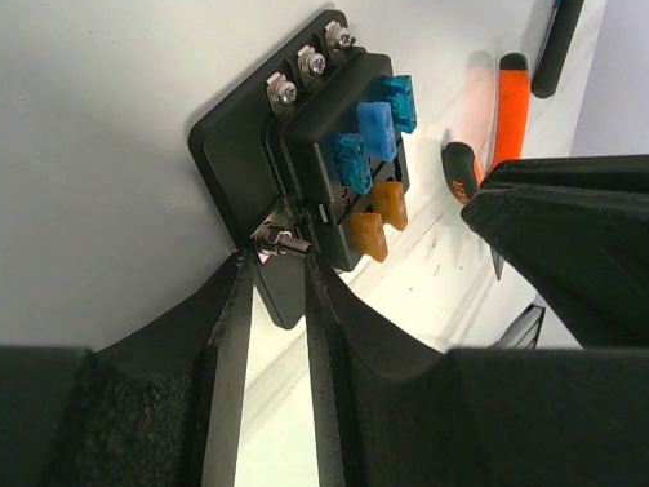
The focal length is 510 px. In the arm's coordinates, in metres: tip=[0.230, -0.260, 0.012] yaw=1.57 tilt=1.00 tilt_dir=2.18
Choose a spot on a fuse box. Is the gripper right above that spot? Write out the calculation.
Fuse box: at (316, 162)
Going straight down, the gripper lands at: (256, 256)
Error right in the image ≈ 0.010 m
Error up in the image ≈ 0.030 m
Image right, in the arm's axes = (cos(yaw), sin(yaw)) = (cos(1.57), sin(1.57)) = (0.001, 1.000)
Image up, in the arm's axes = (-sin(yaw), cos(yaw)) = (-1.000, 0.001)
Move = error right * image right + error up * image up = 0.010 * (0.001, 1.000) + 0.030 * (-1.000, 0.001) = (-0.030, 0.010) m
New position = tip + move = (0.230, -0.260) + (-0.030, 0.010) = (0.200, -0.250) m
Distance to move = sqrt((-0.030)^2 + 0.010^2) = 0.032 m
Lined up (within 0.02 m)? 0.032 >= 0.02, so no
